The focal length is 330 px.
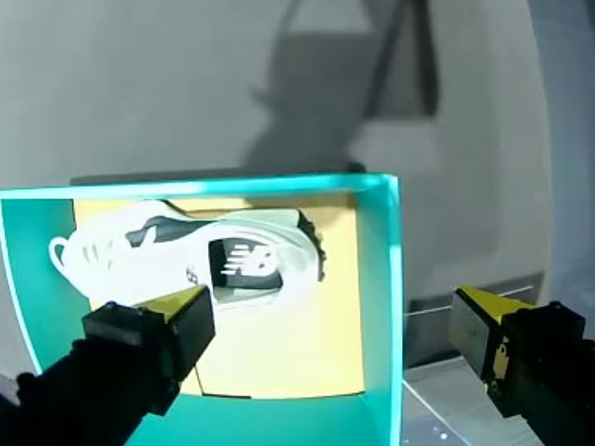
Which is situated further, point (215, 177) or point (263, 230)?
point (215, 177)

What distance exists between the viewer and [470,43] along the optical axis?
33.2 cm

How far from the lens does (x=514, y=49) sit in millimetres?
332

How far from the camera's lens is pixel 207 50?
338 mm

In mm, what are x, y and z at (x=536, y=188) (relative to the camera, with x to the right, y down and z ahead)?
(320, -36, 362)

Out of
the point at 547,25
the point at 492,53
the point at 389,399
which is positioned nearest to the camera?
the point at 389,399

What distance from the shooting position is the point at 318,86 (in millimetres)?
344

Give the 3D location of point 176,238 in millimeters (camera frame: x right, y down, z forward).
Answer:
(-106, 16, 276)

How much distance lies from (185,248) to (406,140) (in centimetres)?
26.0

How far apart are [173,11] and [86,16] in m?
0.148

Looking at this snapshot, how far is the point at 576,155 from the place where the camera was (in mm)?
1078

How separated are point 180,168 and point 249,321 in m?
0.192

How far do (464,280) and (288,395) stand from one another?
0.882ft

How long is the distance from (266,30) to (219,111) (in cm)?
10.9

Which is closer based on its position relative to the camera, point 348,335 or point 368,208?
point 368,208

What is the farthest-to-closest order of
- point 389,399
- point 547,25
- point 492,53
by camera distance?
point 547,25 > point 492,53 > point 389,399

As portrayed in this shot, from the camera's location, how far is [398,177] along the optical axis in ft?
1.179

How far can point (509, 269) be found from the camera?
379mm

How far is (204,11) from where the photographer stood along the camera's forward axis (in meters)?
0.330

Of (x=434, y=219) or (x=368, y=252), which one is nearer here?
(x=368, y=252)

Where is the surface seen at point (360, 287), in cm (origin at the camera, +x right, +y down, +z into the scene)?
(6.9, 7.3, 36.1)

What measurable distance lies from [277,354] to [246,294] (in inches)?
4.79

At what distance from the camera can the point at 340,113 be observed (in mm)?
349
